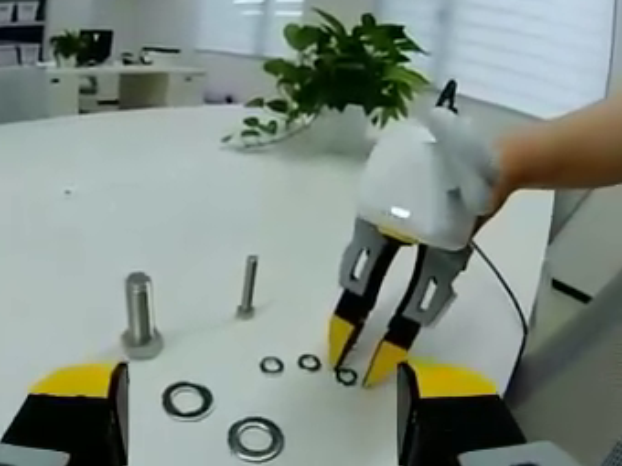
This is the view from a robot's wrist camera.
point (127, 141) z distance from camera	781 mm
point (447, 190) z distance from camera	194 mm
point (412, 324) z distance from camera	265 mm
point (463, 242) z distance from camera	216 mm
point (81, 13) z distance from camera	3594 mm
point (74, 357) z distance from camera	246 mm
